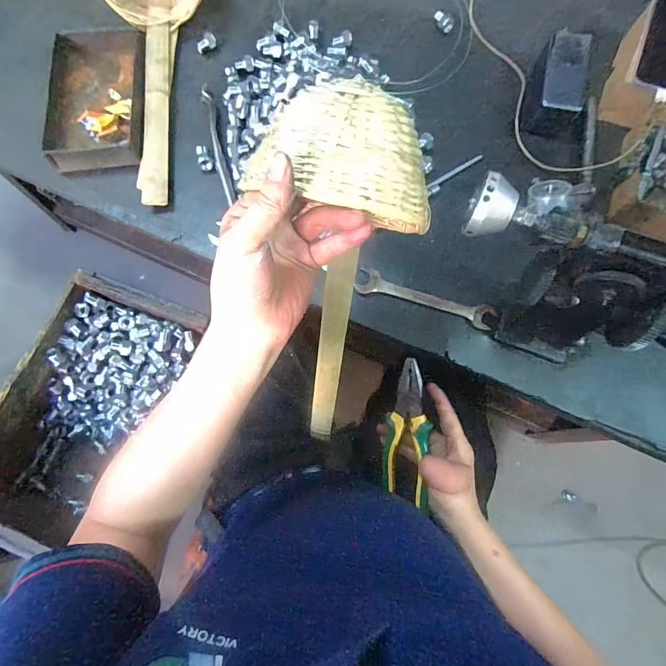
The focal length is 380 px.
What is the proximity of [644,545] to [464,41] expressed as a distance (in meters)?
1.082

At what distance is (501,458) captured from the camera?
1.135 meters

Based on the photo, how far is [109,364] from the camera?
0.554 metres

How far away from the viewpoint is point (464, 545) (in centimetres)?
39.7

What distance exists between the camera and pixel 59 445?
585mm

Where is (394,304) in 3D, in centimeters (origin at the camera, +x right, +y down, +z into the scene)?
(7.5, -3.6, 48.6)

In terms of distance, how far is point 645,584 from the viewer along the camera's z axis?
0.887 meters

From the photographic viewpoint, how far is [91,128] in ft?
1.753

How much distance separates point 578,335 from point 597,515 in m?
0.796

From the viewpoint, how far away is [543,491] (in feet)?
3.496

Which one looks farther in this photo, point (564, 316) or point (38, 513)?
point (38, 513)

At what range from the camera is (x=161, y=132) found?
0.533 metres

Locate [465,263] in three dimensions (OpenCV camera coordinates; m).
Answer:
(0.165, -0.088, 0.493)

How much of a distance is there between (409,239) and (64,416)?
0.585 metres

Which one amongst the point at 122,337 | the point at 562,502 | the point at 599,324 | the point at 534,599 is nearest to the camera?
the point at 534,599

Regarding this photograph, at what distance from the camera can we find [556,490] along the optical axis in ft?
3.441

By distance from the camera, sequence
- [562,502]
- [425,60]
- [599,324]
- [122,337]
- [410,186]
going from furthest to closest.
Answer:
1. [562,502]
2. [425,60]
3. [122,337]
4. [599,324]
5. [410,186]

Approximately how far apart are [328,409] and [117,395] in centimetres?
32.4

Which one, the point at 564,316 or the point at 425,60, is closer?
the point at 564,316

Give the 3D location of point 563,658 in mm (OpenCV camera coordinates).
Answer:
(197, 281, 339)

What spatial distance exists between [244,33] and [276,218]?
0.585 meters

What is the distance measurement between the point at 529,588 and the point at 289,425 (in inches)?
13.23

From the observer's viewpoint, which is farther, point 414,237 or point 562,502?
point 562,502
